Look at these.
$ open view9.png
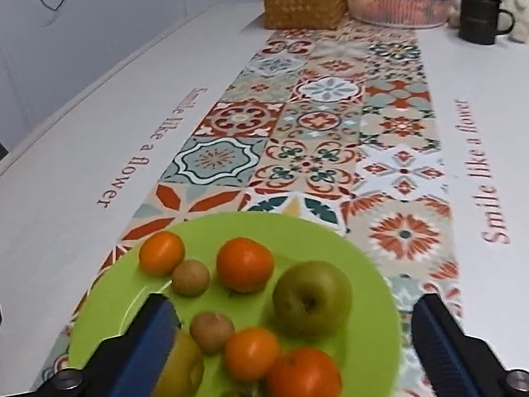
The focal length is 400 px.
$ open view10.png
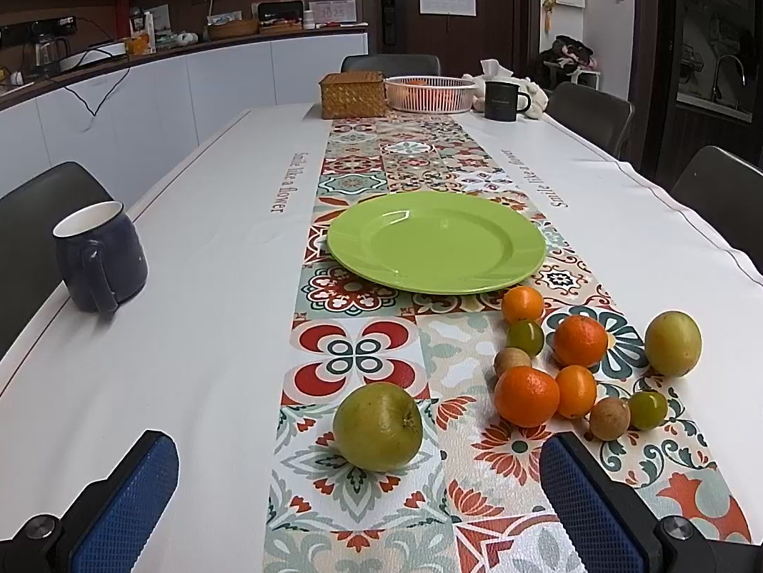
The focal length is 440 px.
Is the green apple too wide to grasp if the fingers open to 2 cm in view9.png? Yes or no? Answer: yes
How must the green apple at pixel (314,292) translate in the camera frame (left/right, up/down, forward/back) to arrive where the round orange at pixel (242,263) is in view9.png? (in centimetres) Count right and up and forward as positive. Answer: (-4.7, 1.2, 3.2)
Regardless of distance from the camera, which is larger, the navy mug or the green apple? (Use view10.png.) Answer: navy mug
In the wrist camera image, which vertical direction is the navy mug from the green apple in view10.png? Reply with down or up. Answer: up
